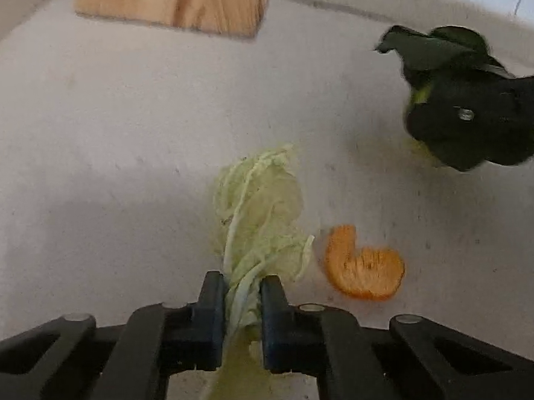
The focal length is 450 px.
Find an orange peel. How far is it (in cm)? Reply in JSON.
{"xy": [365, 265], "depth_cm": 19.6}
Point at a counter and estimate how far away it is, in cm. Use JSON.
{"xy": [28, 184], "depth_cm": 22.4}
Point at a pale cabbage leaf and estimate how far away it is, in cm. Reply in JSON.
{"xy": [263, 220], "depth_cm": 15.6}
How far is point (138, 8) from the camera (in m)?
0.328
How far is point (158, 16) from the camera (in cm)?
33.0
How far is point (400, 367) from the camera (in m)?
0.079
